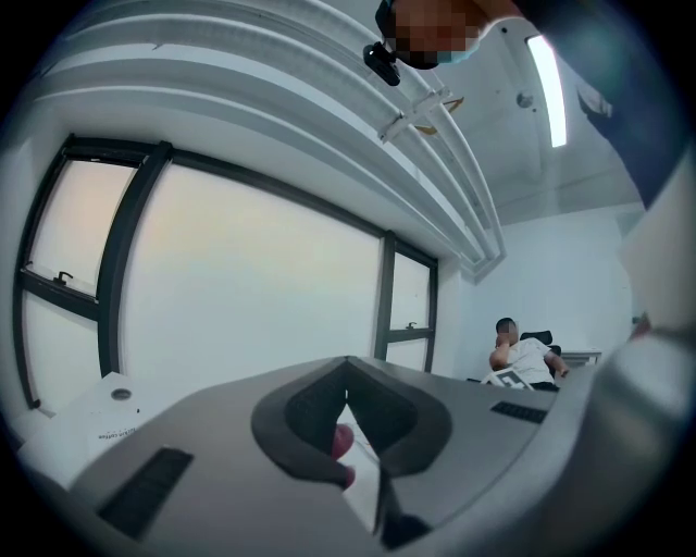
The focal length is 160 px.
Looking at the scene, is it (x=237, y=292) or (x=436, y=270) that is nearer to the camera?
(x=237, y=292)

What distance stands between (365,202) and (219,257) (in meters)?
0.902

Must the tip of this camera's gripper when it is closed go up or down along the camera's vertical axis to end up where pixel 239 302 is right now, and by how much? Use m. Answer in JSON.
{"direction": "down", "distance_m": 0.073}

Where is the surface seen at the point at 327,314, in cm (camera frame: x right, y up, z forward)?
(-11.8, -23.6, 101.9)

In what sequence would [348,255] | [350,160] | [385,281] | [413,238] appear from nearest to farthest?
[350,160] → [348,255] → [385,281] → [413,238]

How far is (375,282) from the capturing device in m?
1.295

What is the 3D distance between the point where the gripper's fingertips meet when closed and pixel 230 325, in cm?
84.1

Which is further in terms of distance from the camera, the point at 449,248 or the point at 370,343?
the point at 449,248

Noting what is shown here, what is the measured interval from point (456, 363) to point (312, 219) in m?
2.015

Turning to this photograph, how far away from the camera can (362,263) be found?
4.024ft

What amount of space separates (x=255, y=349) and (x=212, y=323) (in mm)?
251

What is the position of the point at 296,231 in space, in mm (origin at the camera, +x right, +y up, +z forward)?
(-299, 279, 935)

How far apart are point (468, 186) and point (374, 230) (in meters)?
2.178

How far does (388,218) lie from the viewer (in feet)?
3.771

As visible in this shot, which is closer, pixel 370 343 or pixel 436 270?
pixel 370 343

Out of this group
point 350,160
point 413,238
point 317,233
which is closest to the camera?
point 350,160

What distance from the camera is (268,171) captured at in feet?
2.499

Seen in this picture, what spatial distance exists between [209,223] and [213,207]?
9.2 centimetres

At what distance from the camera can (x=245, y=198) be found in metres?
0.766

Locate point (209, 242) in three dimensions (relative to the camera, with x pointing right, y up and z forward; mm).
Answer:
(-672, 176, 656)

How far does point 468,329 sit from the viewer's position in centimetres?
200.5

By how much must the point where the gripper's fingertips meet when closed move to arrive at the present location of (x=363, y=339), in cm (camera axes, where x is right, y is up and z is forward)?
(12.2, -41.4, 107.0)

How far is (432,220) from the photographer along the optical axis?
53.09 inches

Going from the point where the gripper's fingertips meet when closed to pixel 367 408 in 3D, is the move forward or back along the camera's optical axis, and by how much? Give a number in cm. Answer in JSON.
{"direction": "back", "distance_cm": 2.8}

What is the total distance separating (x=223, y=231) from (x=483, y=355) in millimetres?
3136

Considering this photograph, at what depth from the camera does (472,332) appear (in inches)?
80.45

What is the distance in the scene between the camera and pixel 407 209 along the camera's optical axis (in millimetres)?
1085
